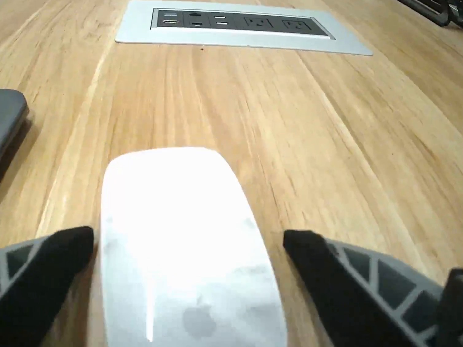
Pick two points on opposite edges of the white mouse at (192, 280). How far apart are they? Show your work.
Real size ~ 5.8 cm
Edge pixels: (103, 296), (272, 266)
Size in the image = sqrt((272 - 103)**2 + (296 - 266)**2) = 172 px
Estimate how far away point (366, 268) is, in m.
0.076
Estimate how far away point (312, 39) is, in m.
0.287
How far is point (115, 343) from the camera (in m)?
0.088
